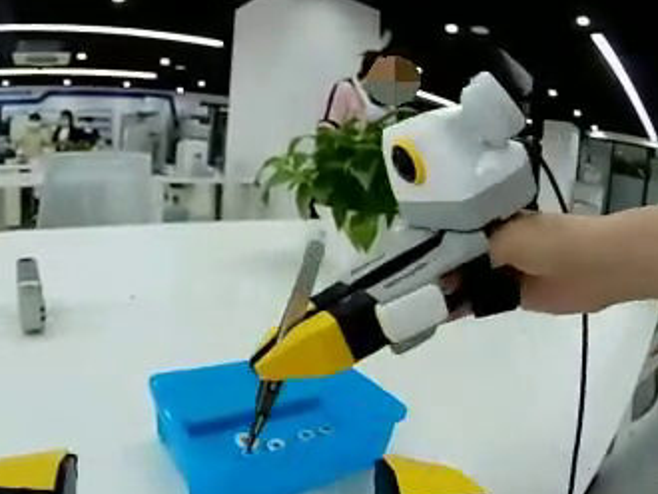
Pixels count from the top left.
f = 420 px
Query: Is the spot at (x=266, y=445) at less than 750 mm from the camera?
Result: yes
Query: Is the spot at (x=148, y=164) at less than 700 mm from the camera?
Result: no
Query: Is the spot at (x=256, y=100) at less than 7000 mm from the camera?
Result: yes
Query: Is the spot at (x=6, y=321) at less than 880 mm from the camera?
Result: yes
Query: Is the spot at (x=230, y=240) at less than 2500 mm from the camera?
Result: yes
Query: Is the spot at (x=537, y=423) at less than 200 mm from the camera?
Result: no
